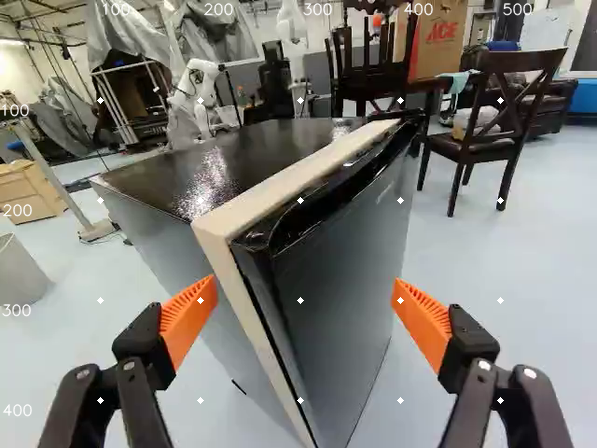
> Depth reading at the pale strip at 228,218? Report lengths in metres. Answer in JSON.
{"result_m": 0.2}
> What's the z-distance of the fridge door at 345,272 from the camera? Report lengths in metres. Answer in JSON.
{"result_m": 0.3}
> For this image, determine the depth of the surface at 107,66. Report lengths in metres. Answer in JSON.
{"result_m": 3.2}
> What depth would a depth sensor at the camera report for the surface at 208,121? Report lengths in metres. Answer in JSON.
{"result_m": 2.1}
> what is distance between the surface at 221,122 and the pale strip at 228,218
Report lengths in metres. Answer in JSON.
{"result_m": 2.6}
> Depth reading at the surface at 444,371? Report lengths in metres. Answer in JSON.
{"result_m": 0.1}
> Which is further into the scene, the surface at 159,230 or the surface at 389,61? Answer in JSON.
{"result": "surface at 389,61"}
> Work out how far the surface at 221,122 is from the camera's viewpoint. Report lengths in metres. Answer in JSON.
{"result_m": 2.3}
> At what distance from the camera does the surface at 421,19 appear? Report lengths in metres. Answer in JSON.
{"result_m": 1.9}
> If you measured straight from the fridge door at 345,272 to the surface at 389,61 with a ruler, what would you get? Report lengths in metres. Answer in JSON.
{"result_m": 2.4}
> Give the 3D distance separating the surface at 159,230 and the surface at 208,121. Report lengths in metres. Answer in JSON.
{"result_m": 2.3}
